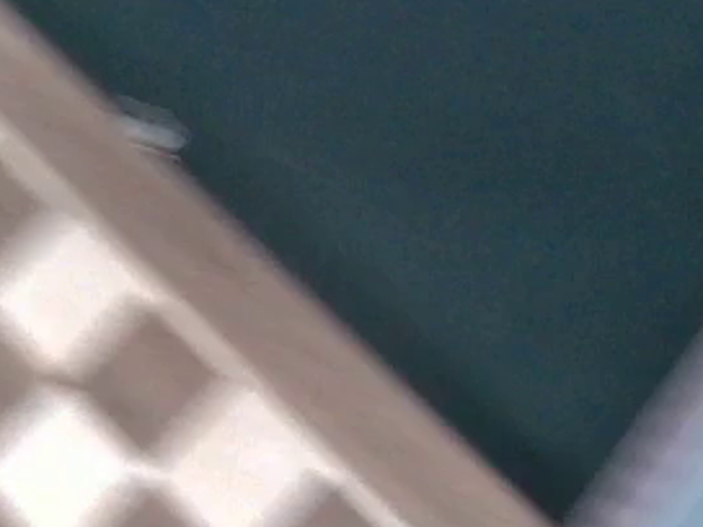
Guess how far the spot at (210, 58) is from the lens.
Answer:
11.1 inches
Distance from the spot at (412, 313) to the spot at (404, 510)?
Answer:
2.2 inches
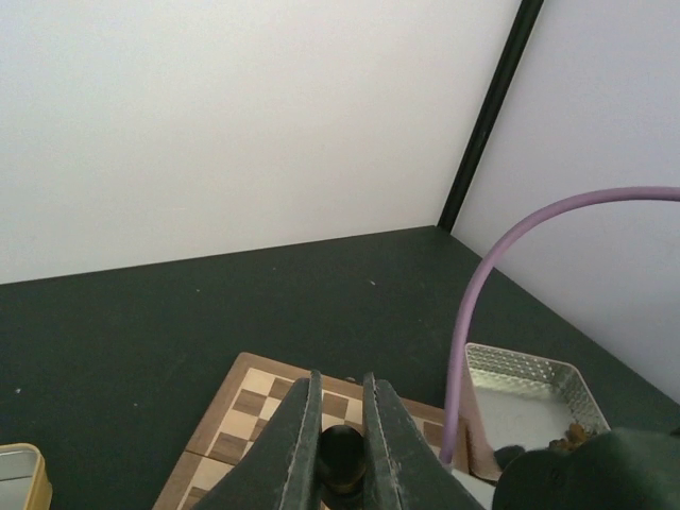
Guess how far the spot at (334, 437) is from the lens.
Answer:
3.5 inches
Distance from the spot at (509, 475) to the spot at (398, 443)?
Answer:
5.1 inches
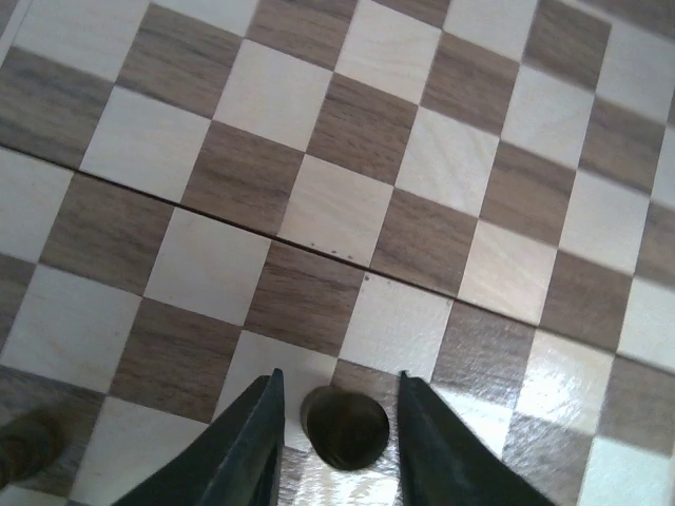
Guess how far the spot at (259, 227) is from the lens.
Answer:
5.0 inches
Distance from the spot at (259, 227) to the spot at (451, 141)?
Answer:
2.8 inches
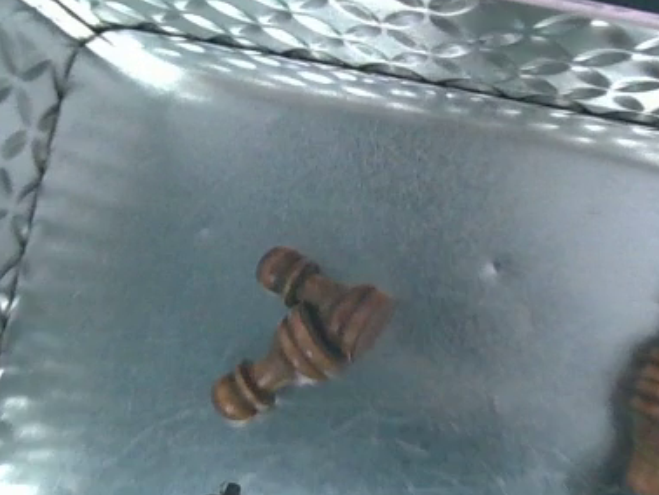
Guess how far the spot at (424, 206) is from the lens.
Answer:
5.8 inches
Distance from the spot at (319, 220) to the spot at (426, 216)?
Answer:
0.9 inches
